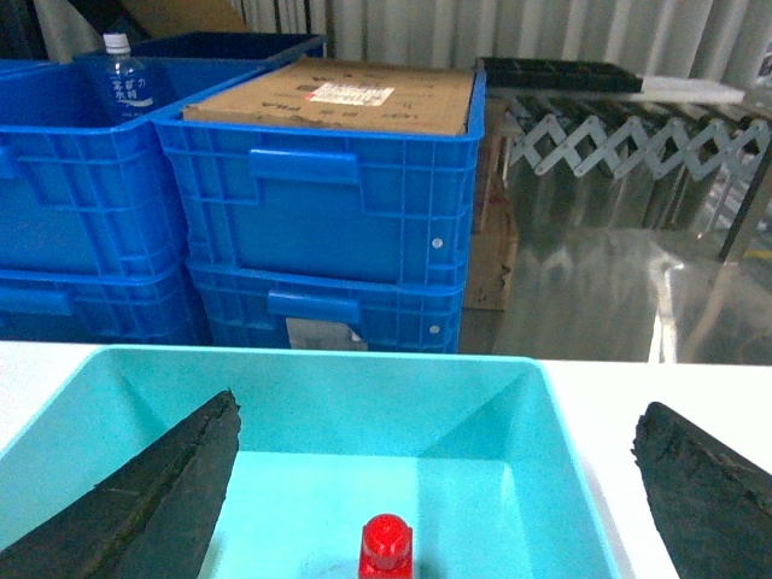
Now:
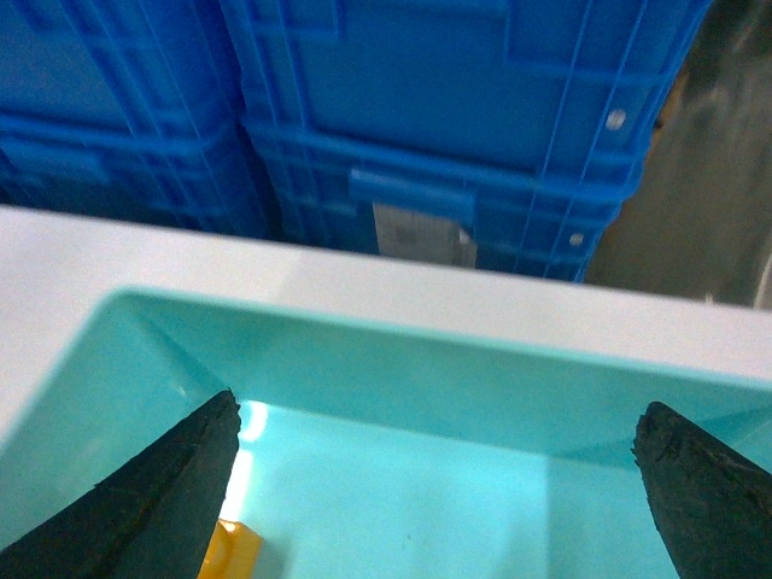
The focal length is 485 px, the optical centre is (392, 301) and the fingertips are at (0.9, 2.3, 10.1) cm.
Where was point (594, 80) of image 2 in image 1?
[417, 220]
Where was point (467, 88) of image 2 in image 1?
[343, 230]
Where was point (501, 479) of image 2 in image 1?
[383, 478]
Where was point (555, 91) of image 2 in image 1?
[396, 228]
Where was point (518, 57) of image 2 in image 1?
[371, 209]
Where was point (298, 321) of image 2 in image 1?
[243, 363]
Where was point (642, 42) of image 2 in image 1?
[439, 198]
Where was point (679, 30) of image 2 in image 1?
[456, 190]
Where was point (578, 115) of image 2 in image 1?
[413, 242]
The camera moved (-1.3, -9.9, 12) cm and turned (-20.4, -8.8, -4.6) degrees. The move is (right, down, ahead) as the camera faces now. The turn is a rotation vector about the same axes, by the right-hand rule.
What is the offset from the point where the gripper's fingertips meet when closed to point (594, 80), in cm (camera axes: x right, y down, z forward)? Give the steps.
Match in image 1: (417, 220)
Lens distortion: small
Corrected for the turn = (417, 220) rotated by (20.4, 8.8, 4.6) degrees = (518, 24)
Parallax in x = 518 - 594 = -76 px
Pixels from centre = 518 - 392 = 126 px
Depth = (focal length * move right - pixels from centre * move ahead) / parallax = (485 * (-1.3) - 126 * 12) / (-76) = (-630.5 - 1512) / (-76) = -2142.5 / (-76) = 28.2 cm
Right of the camera ~ 11.8 cm
Down from the camera ~ -13.0 cm
From the fingertips = (right, down, depth) - fingertips = (11.8, -13.0, 28.2) - (0.9, 2.3, 10.1) = (10.9, -15.3, 18.1) cm
Would the fingertips close on that exact spot? no
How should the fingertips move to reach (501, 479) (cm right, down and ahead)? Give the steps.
Match in image 1: (383, 478)
Lens distortion: small
Corrected for the turn = (383, 478) rotated by (20.4, 8.8, 4.6) degrees = (450, 300)
Parallax in y = 300 - 479 = -179 px
Pixels from centre = 300 - 301 = -1 px
Depth = (focal length * move down - pixels from centre * move ahead) / parallax = (485 * (-9.9) - (-1) * 12) / (-179) = (-4801.5 - (-12)) / (-179) = -4789.5 / (-179) = 26.8 cm
Right of the camera = (x - centre x) * depth / focal length = (501 - 392) * 26.8 / 485 = 6.0 cm
Down from the camera = (y - centre y) * depth / focal length = (479 - 301) * 26.8 / 485 = 9.8 cm
From the fingertips = (right, down, depth) - fingertips = (6.0, 9.8, 26.8) - (0.9, 2.3, 10.1) = (5.1, 7.5, 16.7) cm
Would the fingertips close on that exact spot? no
